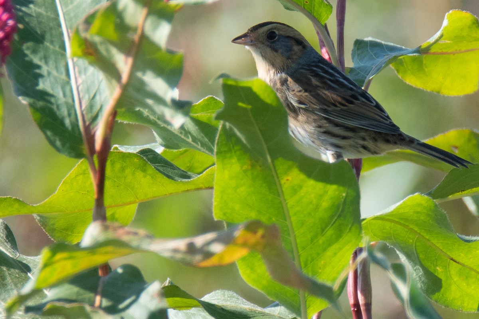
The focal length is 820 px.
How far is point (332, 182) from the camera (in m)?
0.206
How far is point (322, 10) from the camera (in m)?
0.261
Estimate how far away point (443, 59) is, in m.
0.291
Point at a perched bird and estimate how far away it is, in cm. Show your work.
Position in the image: (327, 100)
Endpoints: (241, 35), (467, 165)
Span in pixels = sqrt((467 - 241)^2 + (165 - 35)^2) = 261 px
Real span ≈ 12.0 cm
Depth = focal length * real span / span in pixels = 820 * 12.0 / 261 = 37.7 cm
